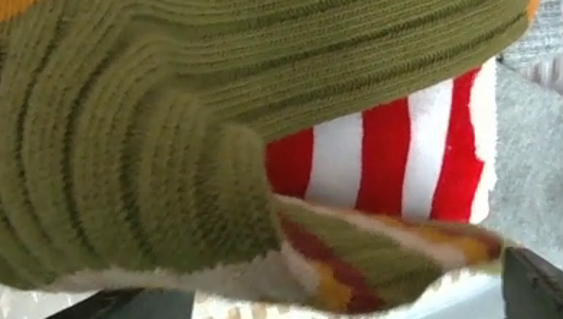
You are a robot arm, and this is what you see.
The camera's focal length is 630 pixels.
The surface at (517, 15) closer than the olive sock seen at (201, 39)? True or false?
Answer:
false
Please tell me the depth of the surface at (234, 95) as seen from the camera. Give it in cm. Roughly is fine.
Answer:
~15 cm
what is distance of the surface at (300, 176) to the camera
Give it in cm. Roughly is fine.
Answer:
~16 cm
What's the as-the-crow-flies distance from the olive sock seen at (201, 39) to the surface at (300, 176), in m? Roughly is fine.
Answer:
~0.04 m
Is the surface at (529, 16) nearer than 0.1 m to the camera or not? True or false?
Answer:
false
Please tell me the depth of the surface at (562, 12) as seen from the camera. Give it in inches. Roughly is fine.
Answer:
~9 in
